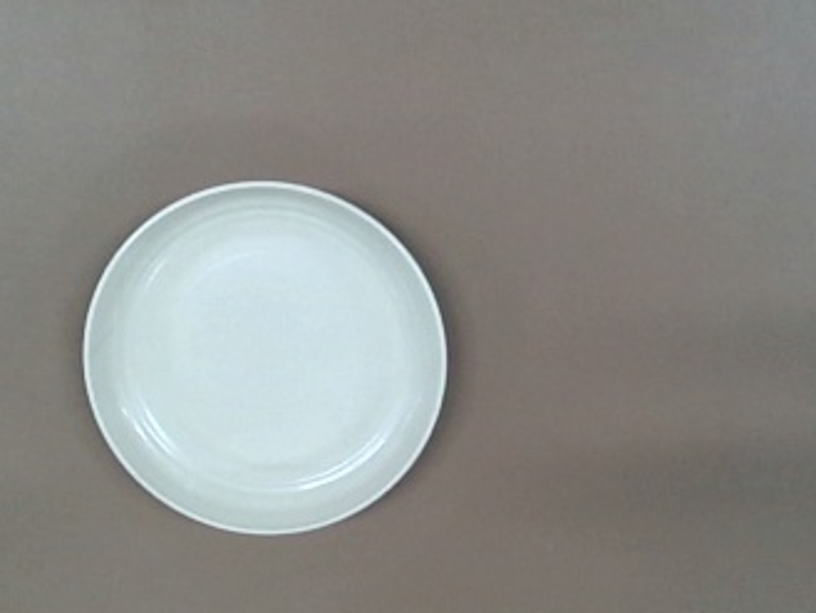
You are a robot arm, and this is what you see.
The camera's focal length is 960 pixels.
Question: Find the true width of the beige plate.
A) 4.8 inches B) 7.9 inches
Answer: B) 7.9 inches

Question: What depth would a depth sensor at the camera report for the beige plate?
A) 41.8 inches B) 21.5 inches
Answer: B) 21.5 inches

